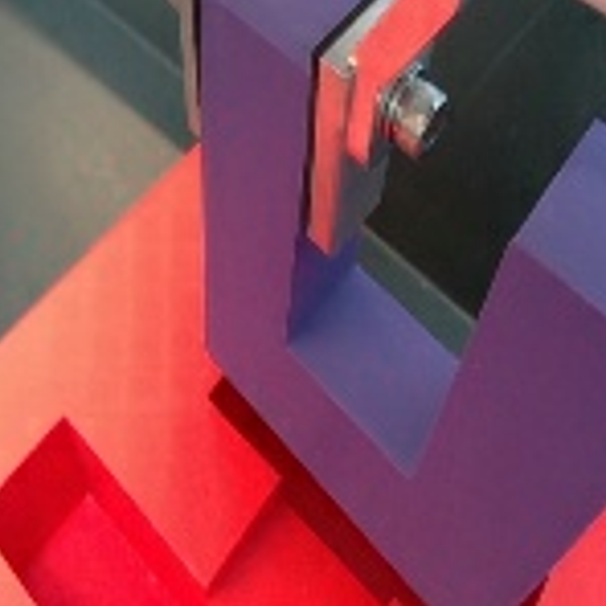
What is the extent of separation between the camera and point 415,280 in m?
0.301

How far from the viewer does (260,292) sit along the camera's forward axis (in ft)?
0.536

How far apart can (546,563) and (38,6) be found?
0.359 metres

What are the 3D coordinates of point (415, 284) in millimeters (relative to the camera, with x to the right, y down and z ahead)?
(51, -7, 300)

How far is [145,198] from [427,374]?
0.406ft

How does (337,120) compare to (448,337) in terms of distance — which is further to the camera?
(448,337)

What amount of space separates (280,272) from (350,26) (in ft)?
0.156

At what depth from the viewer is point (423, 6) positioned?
105mm

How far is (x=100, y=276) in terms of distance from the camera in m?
0.223

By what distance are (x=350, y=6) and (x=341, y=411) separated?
0.251 feet

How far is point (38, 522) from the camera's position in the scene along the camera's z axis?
0.695 ft

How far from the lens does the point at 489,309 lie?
0.368ft

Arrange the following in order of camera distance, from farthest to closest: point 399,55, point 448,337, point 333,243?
point 448,337 > point 333,243 > point 399,55

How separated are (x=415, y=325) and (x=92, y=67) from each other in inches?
9.81

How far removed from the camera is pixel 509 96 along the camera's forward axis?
25.6 centimetres

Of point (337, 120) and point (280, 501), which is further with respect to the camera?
point (280, 501)

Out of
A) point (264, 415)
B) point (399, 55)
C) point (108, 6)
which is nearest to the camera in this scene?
point (399, 55)

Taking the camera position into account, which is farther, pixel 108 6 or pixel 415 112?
pixel 108 6

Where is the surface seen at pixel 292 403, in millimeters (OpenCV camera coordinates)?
(-3, 21, 179)

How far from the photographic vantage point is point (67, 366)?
20.6cm

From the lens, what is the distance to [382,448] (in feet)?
0.531

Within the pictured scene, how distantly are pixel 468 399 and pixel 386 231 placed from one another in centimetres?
18.3

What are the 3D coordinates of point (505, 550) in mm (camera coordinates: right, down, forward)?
(43, 39, 140)
